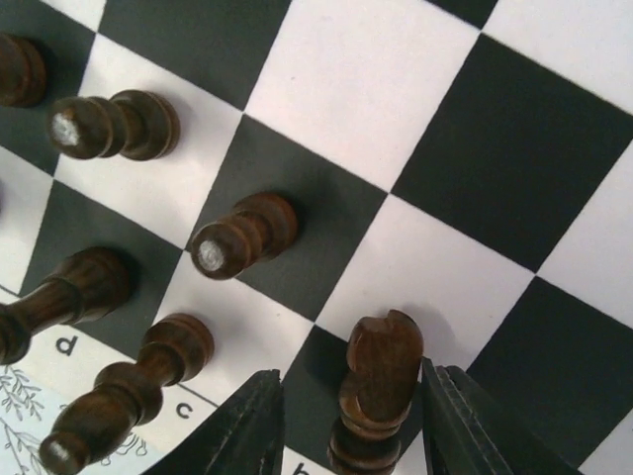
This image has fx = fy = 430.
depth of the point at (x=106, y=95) I'd say 103 mm.
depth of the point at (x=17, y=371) I'd say 133 mm.
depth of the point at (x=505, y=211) I'd say 88 mm.
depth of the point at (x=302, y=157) I'd say 96 mm.
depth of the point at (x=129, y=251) I'd say 112 mm.
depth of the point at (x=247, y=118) I'd say 96 mm.
